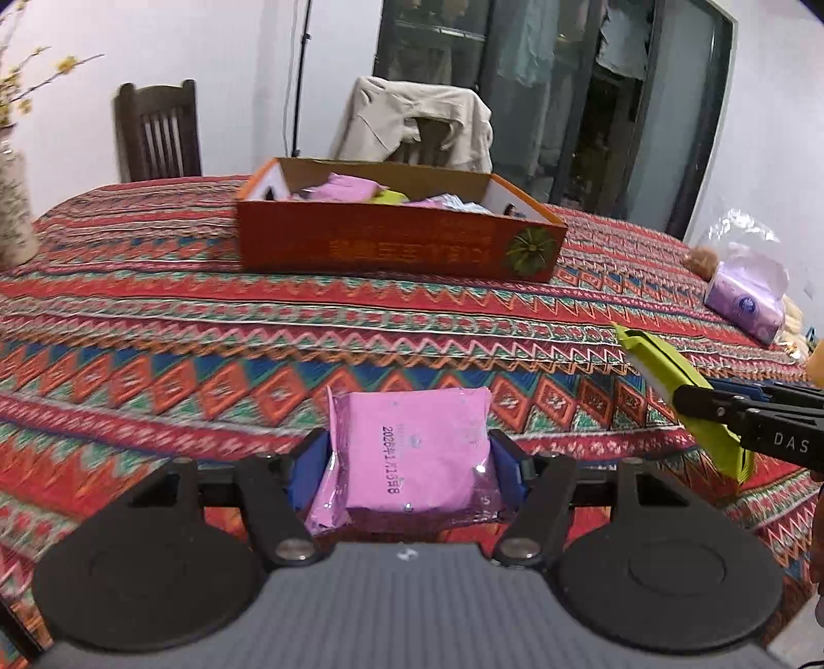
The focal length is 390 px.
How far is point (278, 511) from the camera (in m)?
0.071
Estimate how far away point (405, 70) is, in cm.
218.6
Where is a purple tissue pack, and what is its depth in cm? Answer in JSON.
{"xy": [731, 291], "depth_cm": 40.4}
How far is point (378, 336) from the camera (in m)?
0.276
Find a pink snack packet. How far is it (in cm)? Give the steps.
Position in the image: (410, 465)
Opposite edges: (329, 463), (491, 459)
Size in pixels = √((491 − 329)² + (463 − 459)²) = 162 px
Real size ≈ 5.6 cm
Distance = focal length × real size / size in pixels = 390 × 5.6 / 162 = 13.5 cm
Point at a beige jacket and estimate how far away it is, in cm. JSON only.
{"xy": [381, 112], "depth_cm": 110.7}
